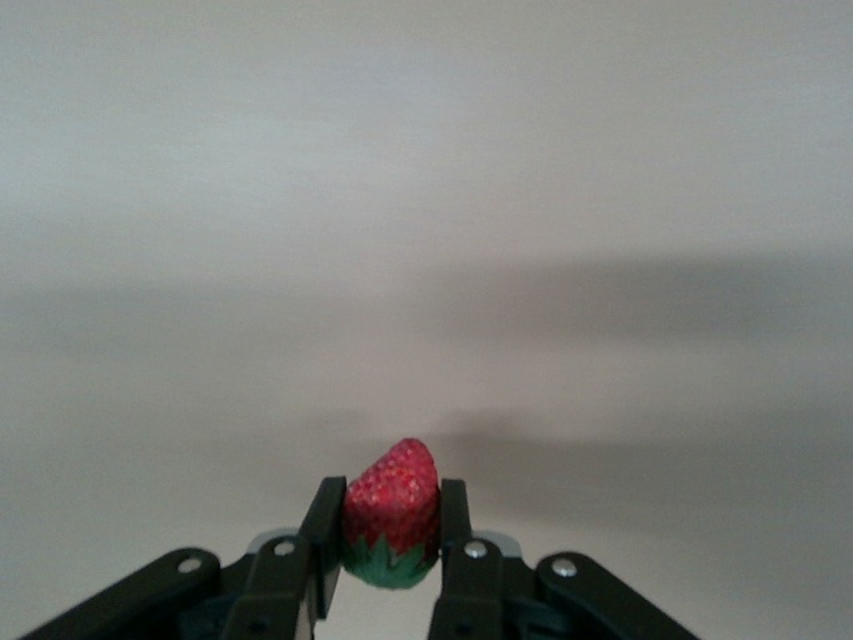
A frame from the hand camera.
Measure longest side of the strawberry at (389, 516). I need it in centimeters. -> 3.7 cm
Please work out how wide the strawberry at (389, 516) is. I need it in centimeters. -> 2.6 cm
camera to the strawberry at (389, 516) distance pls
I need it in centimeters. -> 13.2 cm
